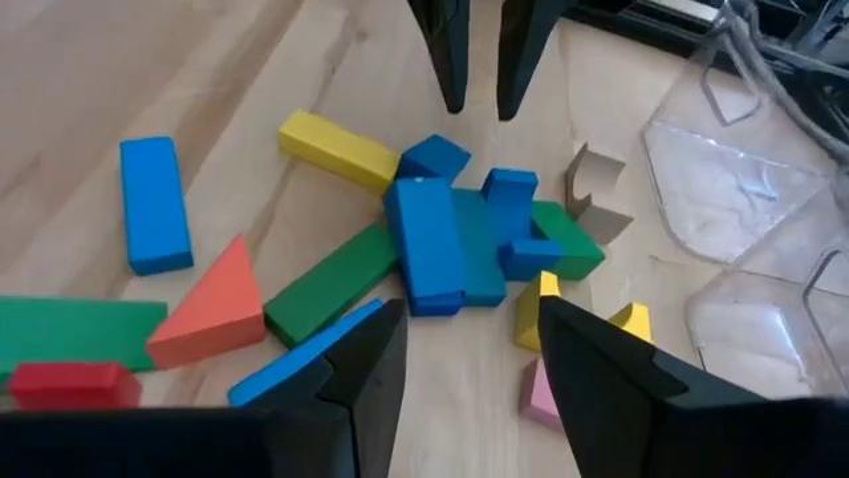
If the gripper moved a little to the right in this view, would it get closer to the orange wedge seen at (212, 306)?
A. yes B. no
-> B
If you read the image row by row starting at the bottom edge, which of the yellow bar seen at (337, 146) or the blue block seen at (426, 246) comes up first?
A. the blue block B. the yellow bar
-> A
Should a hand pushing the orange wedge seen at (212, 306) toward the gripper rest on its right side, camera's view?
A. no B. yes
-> A
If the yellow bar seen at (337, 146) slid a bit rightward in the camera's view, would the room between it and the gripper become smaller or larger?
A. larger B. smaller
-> B
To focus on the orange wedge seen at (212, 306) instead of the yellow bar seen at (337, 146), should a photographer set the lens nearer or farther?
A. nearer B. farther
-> A
